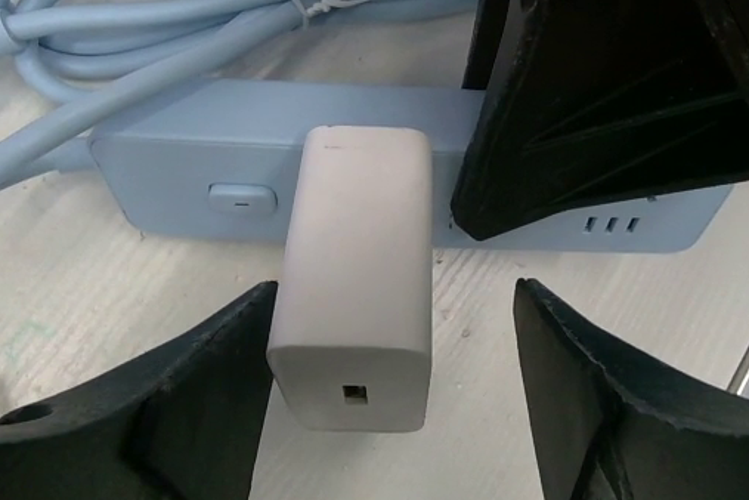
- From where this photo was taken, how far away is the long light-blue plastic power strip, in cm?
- roughly 16.1cm
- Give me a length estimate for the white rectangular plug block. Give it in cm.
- roughly 7.7cm
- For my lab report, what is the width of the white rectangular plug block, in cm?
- roughly 3.2cm
